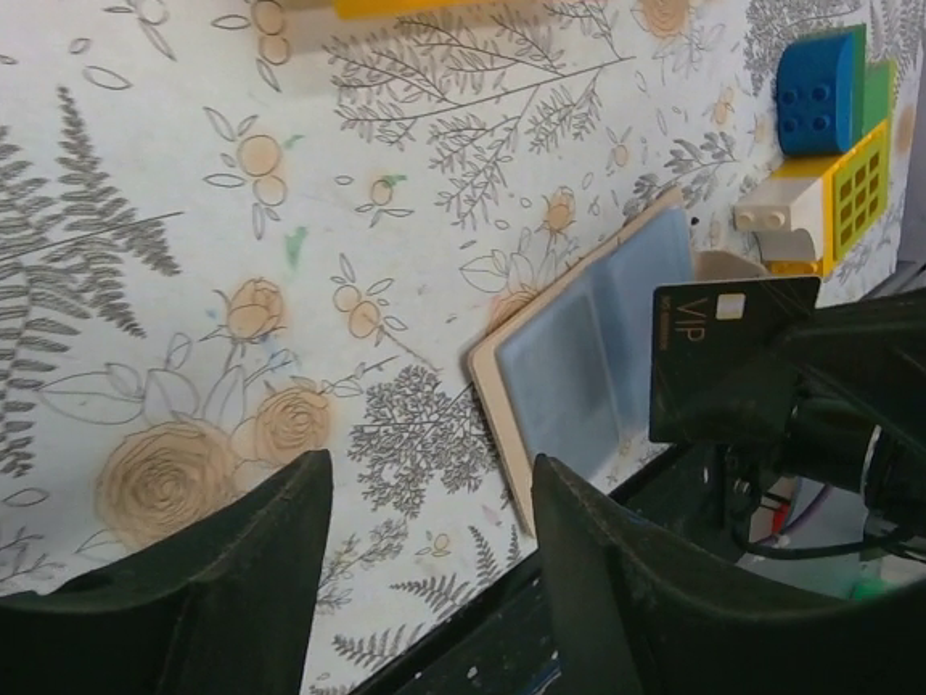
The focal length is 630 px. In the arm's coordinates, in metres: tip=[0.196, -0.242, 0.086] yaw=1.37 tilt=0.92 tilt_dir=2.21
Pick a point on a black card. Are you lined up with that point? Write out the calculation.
Black card: at (719, 390)
Going straight down, the gripper lands at: (285, 407)
Error right in the image ≈ 0.150 m
Error up in the image ≈ -0.004 m
Image right, in the arm's axes = (cos(yaw), sin(yaw)) = (cos(1.37), sin(1.37)) = (0.199, 0.980)
Image up, in the arm's axes = (-sin(yaw), cos(yaw)) = (-0.980, 0.199)
Move = error right × image right + error up × image up = 0.150 × (0.199, 0.980) + (-0.004) × (-0.980, 0.199) = (0.034, 0.146) m
New position = tip + move = (0.196, -0.242) + (0.034, 0.146) = (0.230, -0.096) m
Distance to move = √(0.034² + 0.146²) = 0.150 m
Lined up (within 0.02 m)? 0.150 ≥ 0.02, so no
